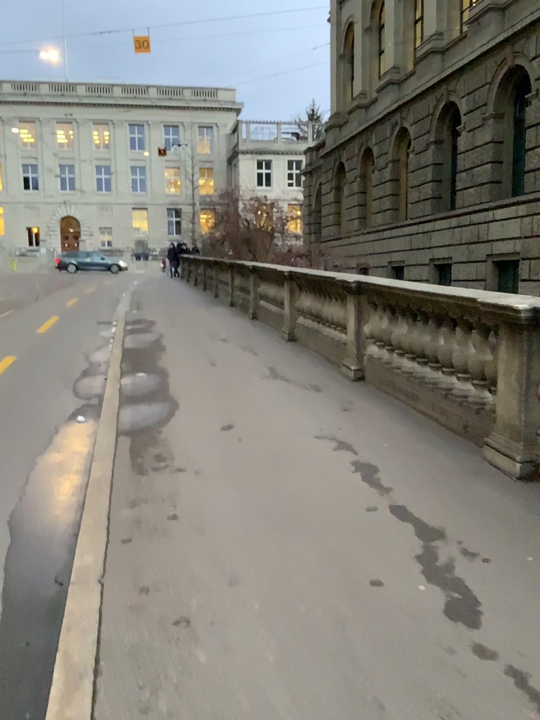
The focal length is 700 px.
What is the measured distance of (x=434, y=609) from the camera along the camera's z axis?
285 cm

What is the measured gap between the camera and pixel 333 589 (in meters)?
3.06

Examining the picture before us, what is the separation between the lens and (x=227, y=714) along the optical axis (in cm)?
227

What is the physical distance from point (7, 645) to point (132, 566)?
0.67m

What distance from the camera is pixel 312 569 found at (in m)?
3.25

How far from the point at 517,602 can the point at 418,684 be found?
0.70 meters

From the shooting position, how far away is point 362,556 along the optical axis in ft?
11.0

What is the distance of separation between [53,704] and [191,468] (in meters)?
2.42

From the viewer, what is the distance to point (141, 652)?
262cm

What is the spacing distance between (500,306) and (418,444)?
1165 mm

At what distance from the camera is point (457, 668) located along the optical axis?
2.46 metres

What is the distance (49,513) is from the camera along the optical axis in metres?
4.20

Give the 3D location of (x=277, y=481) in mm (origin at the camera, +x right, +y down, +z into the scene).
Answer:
(44, 763, 4419)

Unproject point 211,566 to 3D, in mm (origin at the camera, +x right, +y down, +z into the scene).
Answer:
(-277, 975, 3304)

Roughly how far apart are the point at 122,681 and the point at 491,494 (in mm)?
2412

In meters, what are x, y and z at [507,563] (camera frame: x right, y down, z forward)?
(1.08, 0.93, 3.20)

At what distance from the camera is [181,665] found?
253cm
